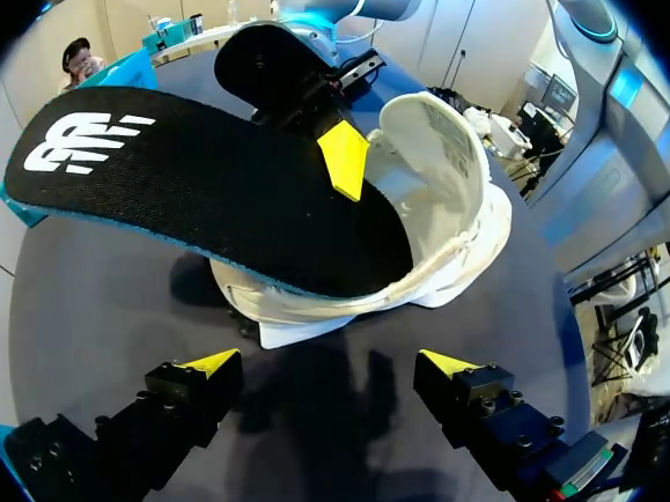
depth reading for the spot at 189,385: 2 inches
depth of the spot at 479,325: 8 inches
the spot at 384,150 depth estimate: 6 inches
